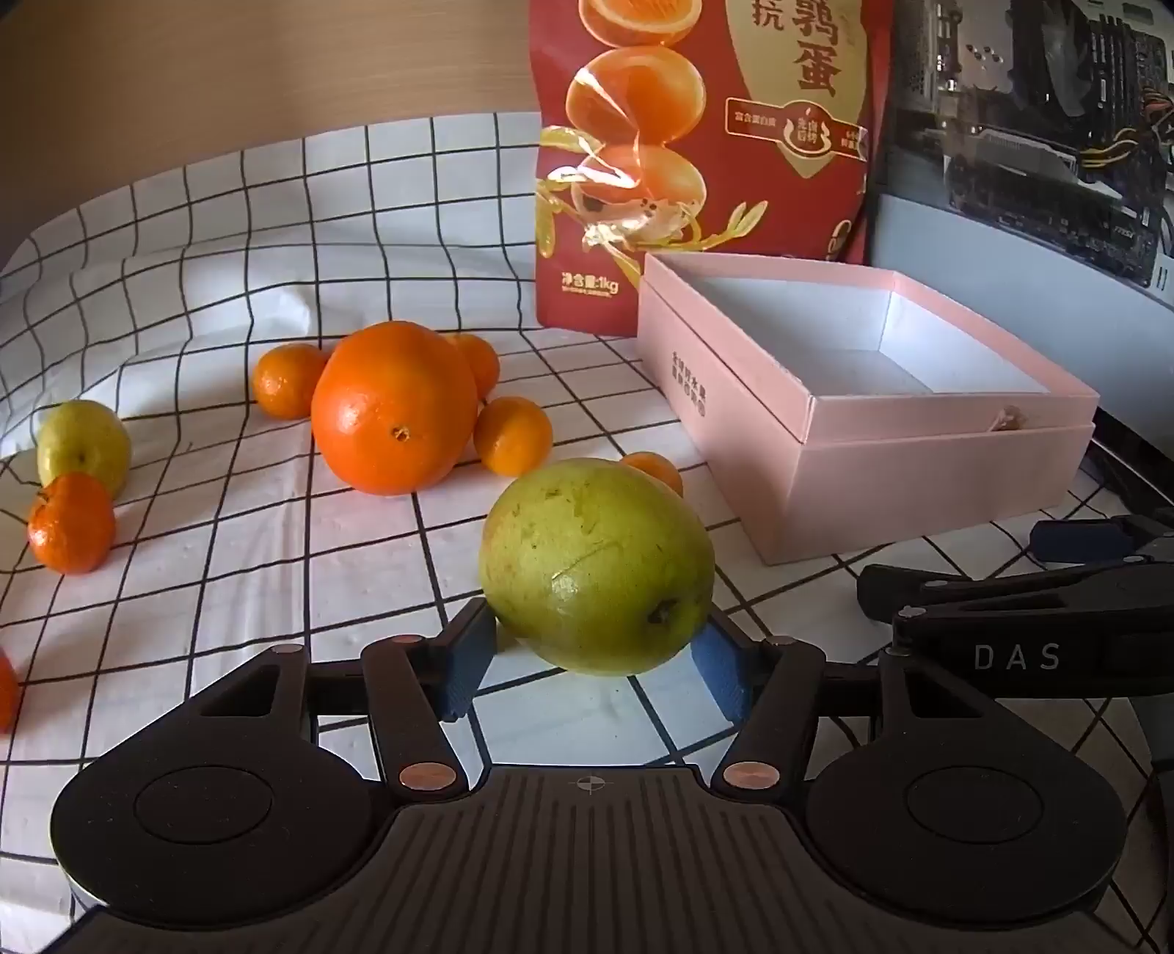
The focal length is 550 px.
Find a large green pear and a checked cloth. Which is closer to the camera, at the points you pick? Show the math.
Large green pear: pixel (596, 566), depth: about 10.9 cm
Checked cloth: pixel (221, 558), depth: about 18.5 cm
Depths: 10.9 < 18.5
Answer: large green pear
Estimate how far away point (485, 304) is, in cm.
35.8
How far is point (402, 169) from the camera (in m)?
0.327
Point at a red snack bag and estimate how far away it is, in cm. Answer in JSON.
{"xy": [698, 147], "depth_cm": 29.0}
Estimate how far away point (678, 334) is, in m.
0.257
